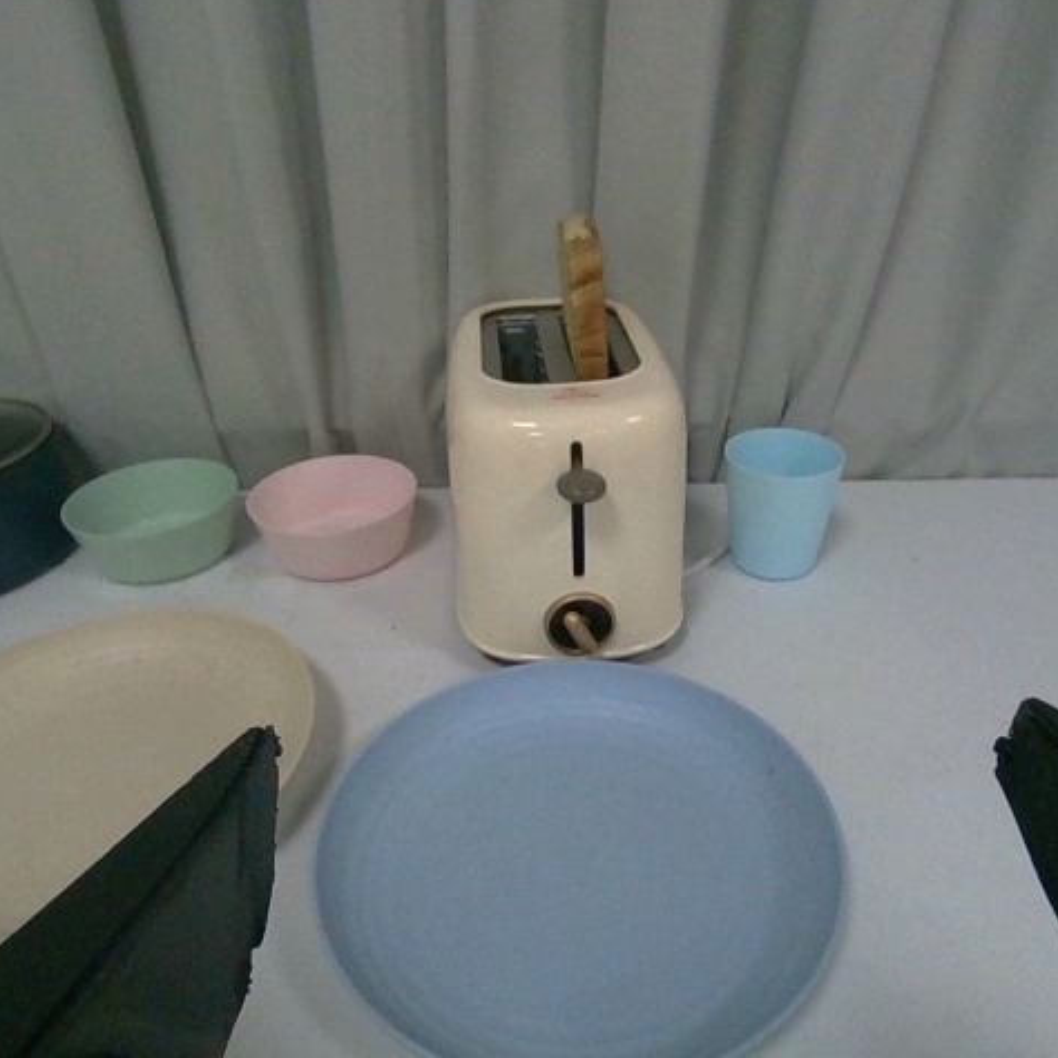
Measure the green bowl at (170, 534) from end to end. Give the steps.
Real span ≈ 10.2 cm
Edge pixels: (77, 537), (234, 506)
Span in the image = sqrt((234 - 77)^2 + (537 - 506)^2) = 160 px
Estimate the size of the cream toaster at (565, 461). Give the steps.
Real span ≈ 19.4 cm
Edge pixels: (565, 335), (565, 655)
Span in the image = 655 - 335 = 320 px
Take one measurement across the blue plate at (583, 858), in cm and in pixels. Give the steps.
Real span ≈ 22.2 cm
Edge pixels: (318, 860), (842, 860)
Span in the image = 842 - 318 = 524 px
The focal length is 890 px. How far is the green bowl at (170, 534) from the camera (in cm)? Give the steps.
Depth = focal length * real span / span in the image = 890 * 10.2 / 160 = 56.7 cm
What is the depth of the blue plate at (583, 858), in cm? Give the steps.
Depth = focal length * real span / span in the image = 890 * 22.2 / 524 = 37.7 cm
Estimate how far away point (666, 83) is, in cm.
53.4
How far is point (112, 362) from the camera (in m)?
0.65
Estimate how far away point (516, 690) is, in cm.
47.5
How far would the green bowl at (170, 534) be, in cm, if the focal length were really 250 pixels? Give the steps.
Depth = focal length * real span / span in the image = 250 * 10.2 / 160 = 15.9 cm
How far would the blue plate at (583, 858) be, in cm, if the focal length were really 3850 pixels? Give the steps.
Depth = focal length * real span / span in the image = 3850 * 22.2 / 524 = 163.1 cm
